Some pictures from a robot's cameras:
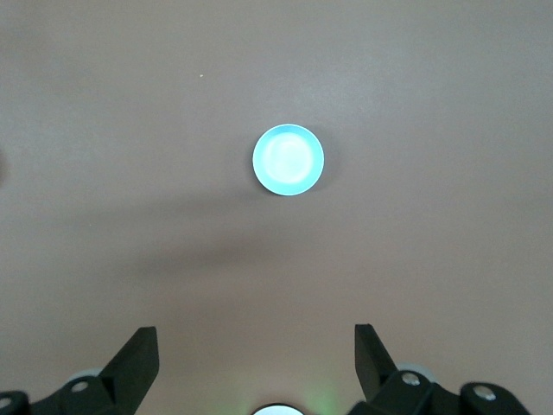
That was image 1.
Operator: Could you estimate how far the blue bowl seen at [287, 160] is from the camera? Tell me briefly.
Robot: The depth is 60.1 cm.
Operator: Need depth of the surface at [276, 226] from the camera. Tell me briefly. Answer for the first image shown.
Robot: Around 63.0 cm.
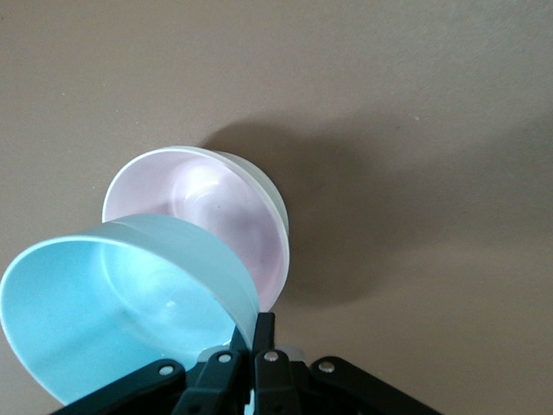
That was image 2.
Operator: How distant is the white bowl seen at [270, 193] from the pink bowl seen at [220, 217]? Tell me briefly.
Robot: About 4.2 cm apart.
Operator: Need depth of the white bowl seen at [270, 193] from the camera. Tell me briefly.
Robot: Looks like 21.0 cm.
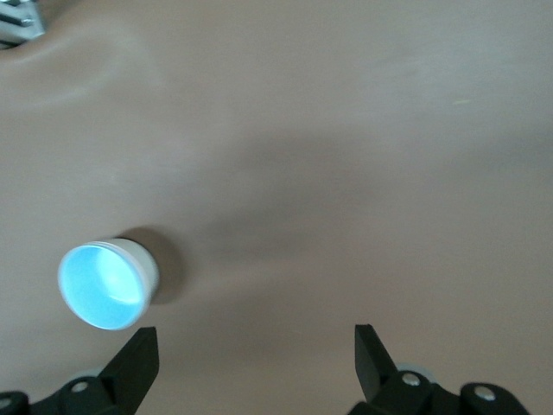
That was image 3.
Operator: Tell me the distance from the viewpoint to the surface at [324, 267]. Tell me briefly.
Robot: Depth: 42.6 cm.
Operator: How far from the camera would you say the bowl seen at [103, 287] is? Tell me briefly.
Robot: I'd estimate 47.4 cm.
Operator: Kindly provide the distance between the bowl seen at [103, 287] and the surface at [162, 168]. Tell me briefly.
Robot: 19.6 cm or so.
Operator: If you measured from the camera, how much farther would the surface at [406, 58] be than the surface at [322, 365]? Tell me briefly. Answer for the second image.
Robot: Estimated 7.2 cm.
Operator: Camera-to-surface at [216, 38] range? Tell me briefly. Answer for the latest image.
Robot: About 38.3 cm from the camera.
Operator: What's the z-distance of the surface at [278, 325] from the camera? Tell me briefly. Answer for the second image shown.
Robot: It's 26.2 cm away.
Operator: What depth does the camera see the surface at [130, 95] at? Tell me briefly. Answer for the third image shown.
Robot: It's 42.2 cm away.
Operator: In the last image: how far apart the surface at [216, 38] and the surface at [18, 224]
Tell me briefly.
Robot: Just about 41.8 cm.
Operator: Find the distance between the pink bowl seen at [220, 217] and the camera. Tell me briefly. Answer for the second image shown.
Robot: Somewhere near 23.0 cm.
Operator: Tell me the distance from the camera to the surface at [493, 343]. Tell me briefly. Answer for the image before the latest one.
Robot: 21.8 cm, roughly.
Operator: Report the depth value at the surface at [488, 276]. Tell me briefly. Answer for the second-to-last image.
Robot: 20.6 cm.
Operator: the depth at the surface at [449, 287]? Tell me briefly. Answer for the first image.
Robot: About 65.2 cm from the camera.
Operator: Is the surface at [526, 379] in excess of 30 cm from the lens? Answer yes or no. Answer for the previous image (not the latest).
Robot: No.
